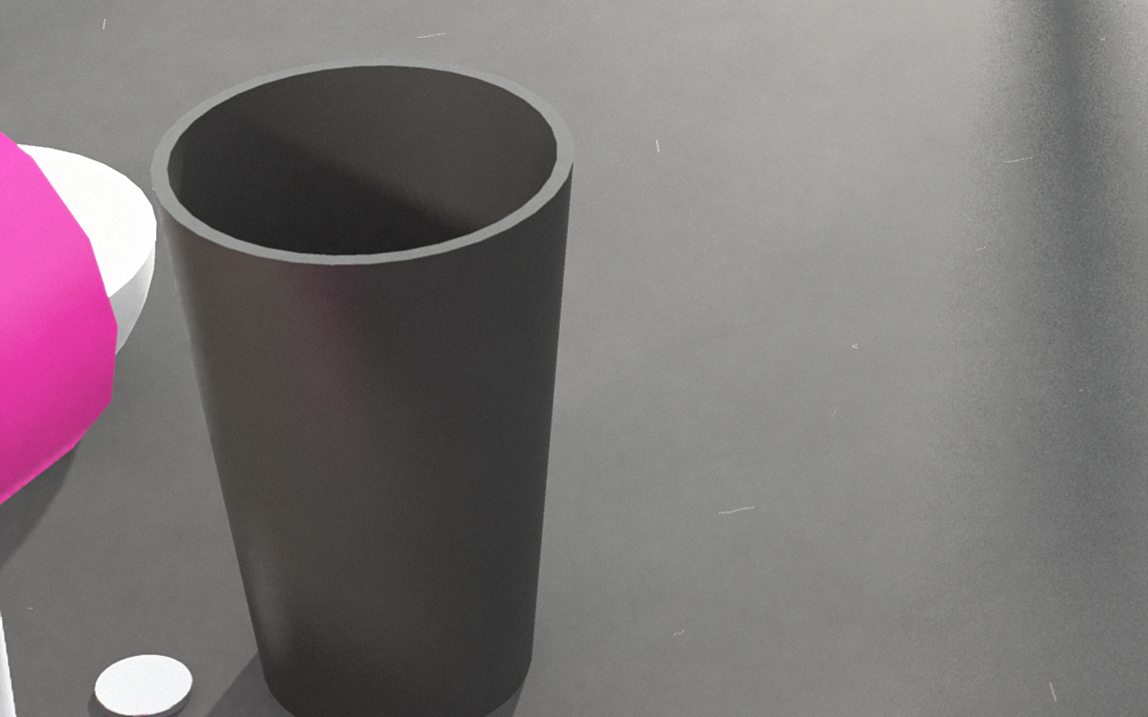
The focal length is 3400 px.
[INFO] the coin at (143,687) depth value (inches): 26.2
[INFO] depth at the cup at (377,368) (inches): 23.5
[INFO] real distance the coin at (143,687) to the point at (335,323) (inches): 4.4
[INFO] Euclidean the point at (443,157)–the cup at (377,368) (inches): 2.7
[INFO] measured depth of the point at (393,421) (inches): 23.8
[INFO] the point at (439,362) depth estimate (inches): 23.6
[INFO] Euclidean distance the point at (273,287) to the point at (536,522) (inches): 3.3
